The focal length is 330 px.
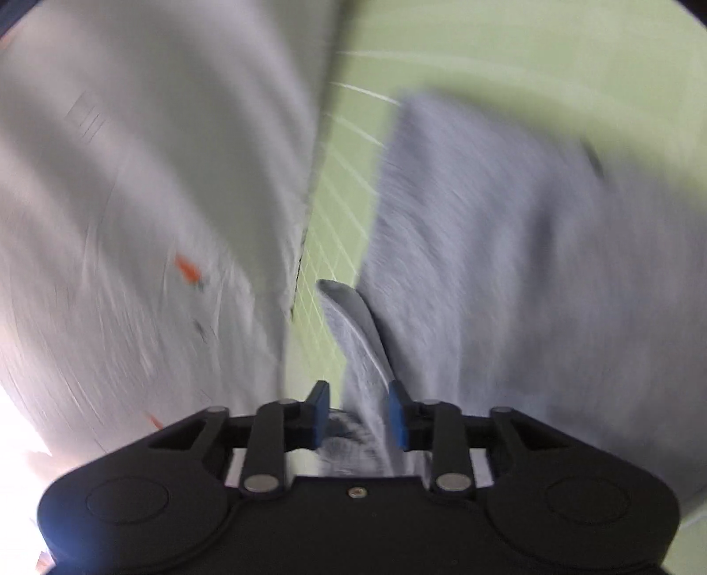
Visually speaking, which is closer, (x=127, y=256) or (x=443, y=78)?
(x=443, y=78)

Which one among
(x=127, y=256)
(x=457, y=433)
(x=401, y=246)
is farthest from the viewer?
(x=127, y=256)

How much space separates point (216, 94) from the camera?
29.0 centimetres

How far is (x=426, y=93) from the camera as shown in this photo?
0.573 ft

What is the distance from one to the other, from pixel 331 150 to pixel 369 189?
113mm

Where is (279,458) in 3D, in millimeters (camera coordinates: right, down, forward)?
(-18, 33, 65)

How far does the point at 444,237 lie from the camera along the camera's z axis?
173mm

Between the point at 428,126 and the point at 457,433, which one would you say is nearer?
the point at 457,433

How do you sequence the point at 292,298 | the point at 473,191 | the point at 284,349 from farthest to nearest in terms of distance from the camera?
the point at 284,349 > the point at 292,298 > the point at 473,191

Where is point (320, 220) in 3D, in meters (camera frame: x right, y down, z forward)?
(-0.050, -0.104, 0.384)

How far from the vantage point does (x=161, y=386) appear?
581 millimetres

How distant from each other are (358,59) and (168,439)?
1.129 ft

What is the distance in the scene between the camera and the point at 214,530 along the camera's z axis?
0.041 metres

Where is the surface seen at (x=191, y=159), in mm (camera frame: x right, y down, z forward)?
(-205, -178, 330)

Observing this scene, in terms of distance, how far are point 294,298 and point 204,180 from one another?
9.38 inches

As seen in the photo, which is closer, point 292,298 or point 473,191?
point 473,191

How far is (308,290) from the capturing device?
0.442m

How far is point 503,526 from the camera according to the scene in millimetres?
42

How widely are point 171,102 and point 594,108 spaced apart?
38.7 centimetres

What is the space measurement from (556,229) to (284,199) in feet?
1.235

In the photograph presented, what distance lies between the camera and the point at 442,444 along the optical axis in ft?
0.234

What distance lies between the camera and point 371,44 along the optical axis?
0.236 metres
